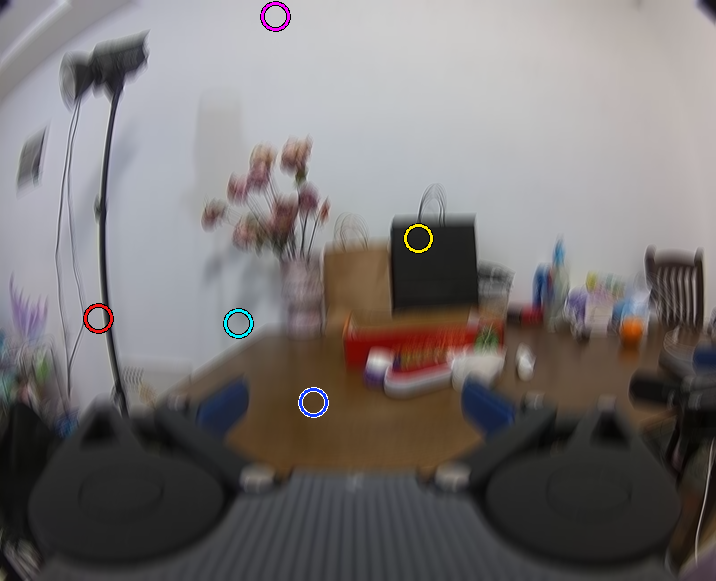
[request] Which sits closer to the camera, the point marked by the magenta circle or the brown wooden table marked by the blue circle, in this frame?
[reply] brown wooden table marked by the blue circle
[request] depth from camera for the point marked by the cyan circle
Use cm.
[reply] 115.6
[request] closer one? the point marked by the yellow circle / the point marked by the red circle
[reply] point marked by the yellow circle
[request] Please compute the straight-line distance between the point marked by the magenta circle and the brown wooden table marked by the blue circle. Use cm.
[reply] 147.9
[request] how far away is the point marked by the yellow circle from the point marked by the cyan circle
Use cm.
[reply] 69.2
